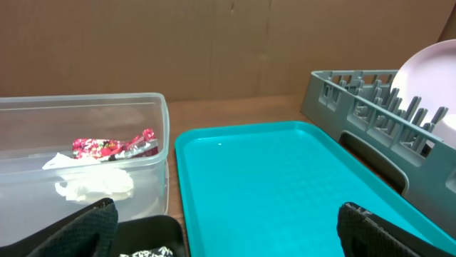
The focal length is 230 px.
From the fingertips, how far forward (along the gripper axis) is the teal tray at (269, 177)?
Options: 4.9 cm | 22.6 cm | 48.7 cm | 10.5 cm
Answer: 22.6 cm
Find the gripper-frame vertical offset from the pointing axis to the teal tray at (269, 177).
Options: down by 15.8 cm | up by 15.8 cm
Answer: down by 15.8 cm
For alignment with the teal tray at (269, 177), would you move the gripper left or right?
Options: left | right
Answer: right
